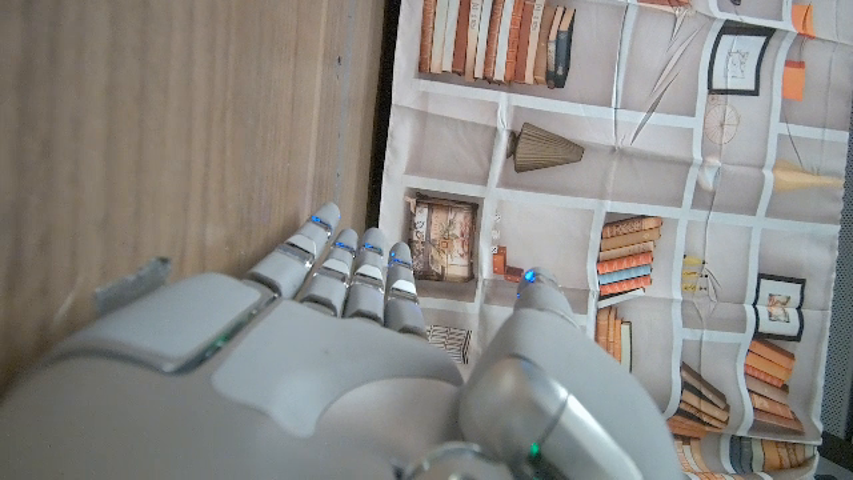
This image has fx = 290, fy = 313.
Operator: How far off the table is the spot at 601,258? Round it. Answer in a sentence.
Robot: Relative to the table, the height of the spot at 601,258 is 43 cm.
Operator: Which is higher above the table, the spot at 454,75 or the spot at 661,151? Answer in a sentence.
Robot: Of the spot at 454,75 and the spot at 661,151, the spot at 661,151 is higher.
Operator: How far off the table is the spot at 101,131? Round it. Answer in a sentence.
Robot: Measured up from the table, the spot at 101,131 is at 0 cm.
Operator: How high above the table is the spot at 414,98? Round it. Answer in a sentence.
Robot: The spot at 414,98 is 6 cm above the table.
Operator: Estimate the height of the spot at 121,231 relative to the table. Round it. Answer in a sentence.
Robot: The spot at 121,231 is 0 cm above the table.
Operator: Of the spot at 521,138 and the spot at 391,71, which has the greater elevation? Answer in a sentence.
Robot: The one that's higher is the spot at 521,138.
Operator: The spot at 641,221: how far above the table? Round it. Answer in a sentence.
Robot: The spot at 641,221 is 49 cm above the table.
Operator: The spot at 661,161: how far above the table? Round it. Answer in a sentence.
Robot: Relative to the table, the height of the spot at 661,161 is 51 cm.
